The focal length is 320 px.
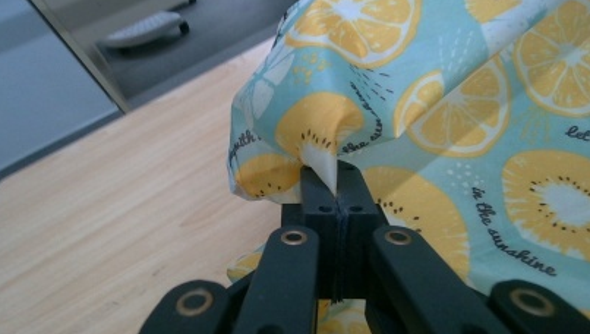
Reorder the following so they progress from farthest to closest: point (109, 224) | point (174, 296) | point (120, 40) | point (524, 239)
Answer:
point (120, 40)
point (109, 224)
point (524, 239)
point (174, 296)

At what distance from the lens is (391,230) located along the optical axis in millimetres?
75

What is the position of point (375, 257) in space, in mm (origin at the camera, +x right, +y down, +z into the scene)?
(18, 20, 71)

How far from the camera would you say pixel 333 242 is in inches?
3.22

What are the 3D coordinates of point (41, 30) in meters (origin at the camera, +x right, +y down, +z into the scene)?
(-0.771, -0.417, 0.954)

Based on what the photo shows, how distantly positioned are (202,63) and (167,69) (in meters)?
0.168

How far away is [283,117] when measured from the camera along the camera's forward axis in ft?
0.355

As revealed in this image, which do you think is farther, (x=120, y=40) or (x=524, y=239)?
(x=120, y=40)

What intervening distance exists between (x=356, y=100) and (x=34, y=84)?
4.200 ft

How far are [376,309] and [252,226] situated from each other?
182 millimetres

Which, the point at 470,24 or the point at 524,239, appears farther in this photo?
the point at 524,239

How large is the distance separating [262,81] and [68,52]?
122.1cm

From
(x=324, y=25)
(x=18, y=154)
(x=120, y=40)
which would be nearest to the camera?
(x=324, y=25)

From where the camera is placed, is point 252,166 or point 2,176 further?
point 2,176

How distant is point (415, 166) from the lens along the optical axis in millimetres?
166

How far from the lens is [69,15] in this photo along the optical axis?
98.7cm

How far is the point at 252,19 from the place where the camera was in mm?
1569

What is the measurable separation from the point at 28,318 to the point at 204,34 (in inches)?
61.15

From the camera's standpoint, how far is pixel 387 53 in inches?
4.95

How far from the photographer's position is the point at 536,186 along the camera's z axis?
17.2 cm

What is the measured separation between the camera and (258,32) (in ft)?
4.873

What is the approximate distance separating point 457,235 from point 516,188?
43mm

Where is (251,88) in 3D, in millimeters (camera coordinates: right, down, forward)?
(-16, -29, 116)
